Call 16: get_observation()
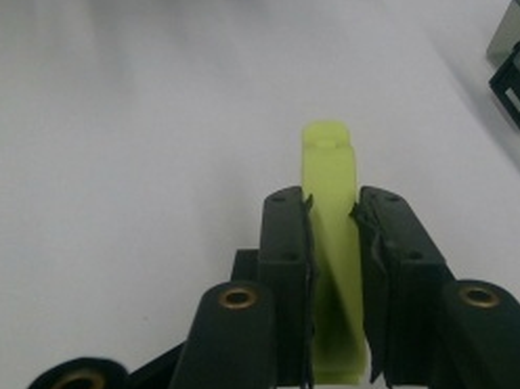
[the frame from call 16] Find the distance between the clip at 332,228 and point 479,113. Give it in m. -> 0.130
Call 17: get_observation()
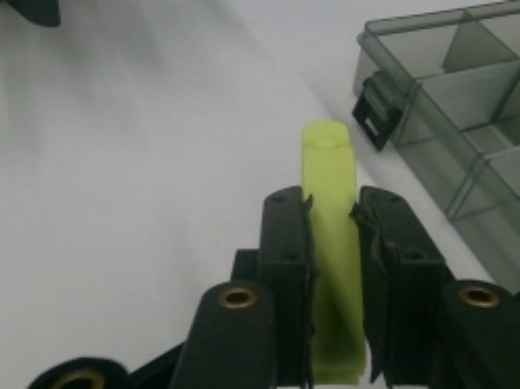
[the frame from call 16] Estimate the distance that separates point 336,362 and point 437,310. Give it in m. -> 0.026
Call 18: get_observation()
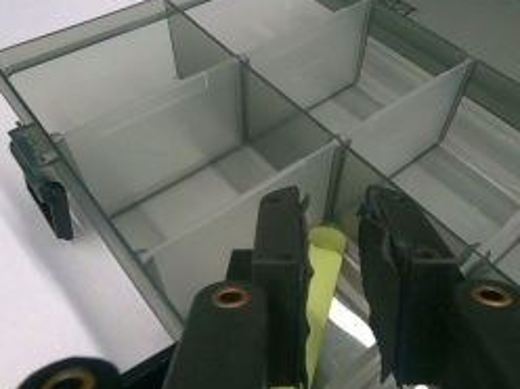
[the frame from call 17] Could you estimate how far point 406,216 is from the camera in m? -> 0.091
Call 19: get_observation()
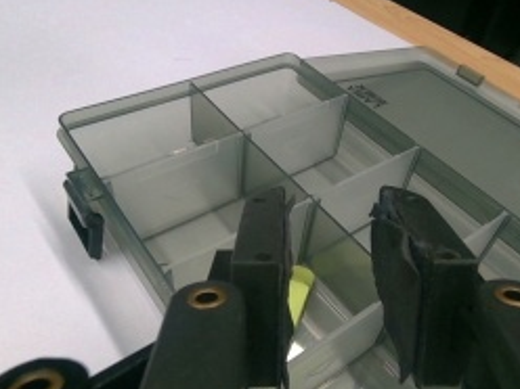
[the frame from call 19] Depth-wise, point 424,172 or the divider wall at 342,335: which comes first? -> divider wall at 342,335
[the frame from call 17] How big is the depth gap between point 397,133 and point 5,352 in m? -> 0.058
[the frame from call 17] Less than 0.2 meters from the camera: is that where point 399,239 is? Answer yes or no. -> Yes
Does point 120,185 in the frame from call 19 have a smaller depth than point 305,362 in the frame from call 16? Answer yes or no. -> No
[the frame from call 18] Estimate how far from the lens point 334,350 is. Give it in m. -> 0.133
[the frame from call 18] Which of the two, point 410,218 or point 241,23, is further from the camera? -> point 241,23
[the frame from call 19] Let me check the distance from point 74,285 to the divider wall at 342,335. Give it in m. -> 0.114
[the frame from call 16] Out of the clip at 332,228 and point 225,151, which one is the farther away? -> point 225,151
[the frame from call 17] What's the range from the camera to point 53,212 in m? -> 0.198
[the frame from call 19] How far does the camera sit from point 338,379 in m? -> 0.166
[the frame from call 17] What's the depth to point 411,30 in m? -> 0.236
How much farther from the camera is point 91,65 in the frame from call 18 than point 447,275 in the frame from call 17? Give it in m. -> 0.097
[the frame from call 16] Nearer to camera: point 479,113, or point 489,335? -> point 489,335
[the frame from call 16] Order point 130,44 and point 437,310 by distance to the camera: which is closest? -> point 437,310
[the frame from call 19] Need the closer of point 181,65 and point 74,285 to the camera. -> point 74,285
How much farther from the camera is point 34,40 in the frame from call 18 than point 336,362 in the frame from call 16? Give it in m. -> 0.072
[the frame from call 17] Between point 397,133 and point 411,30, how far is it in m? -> 0.061
